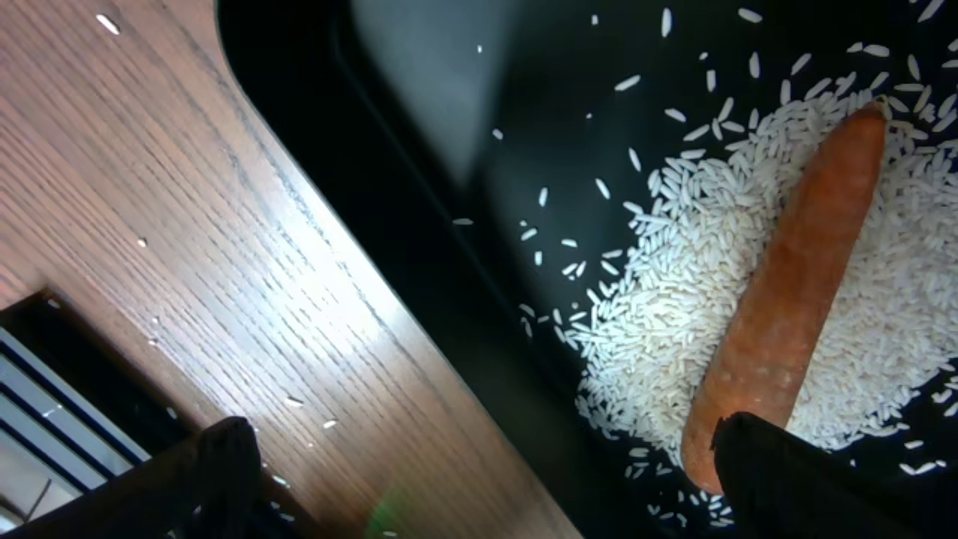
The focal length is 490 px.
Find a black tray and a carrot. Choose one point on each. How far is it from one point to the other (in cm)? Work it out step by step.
Black tray: at (377, 92), depth ≈ 14.5 cm
Carrot: at (764, 357), depth ≈ 14.3 cm
Gap across the image ≈ 13.9 cm
Depth gap = 14.5 - 14.3 = 0.2 cm
Total distance = sqrt(gap across the image^2 + depth gap^2) = sqrt(13.9^2 + 0.2^2) = 13.9 cm
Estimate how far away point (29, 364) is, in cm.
18.9
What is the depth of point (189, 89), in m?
0.154
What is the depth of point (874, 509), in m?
0.062
